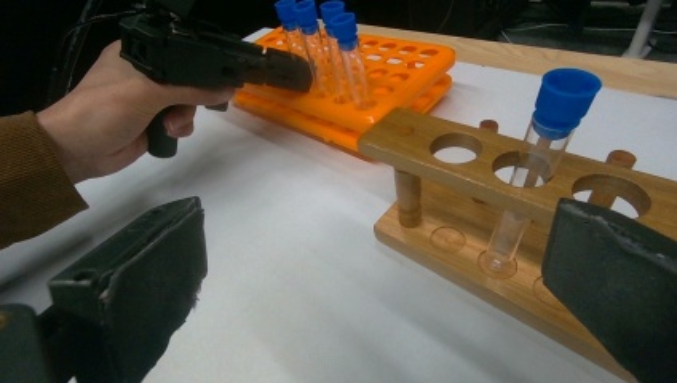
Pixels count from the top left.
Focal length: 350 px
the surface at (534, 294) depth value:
0.174 metres.
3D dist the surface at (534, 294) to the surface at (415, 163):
0.092 metres.
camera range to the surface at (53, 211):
0.235 metres.
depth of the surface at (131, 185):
0.346 metres.
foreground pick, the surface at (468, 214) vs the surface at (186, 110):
The surface at (468, 214).
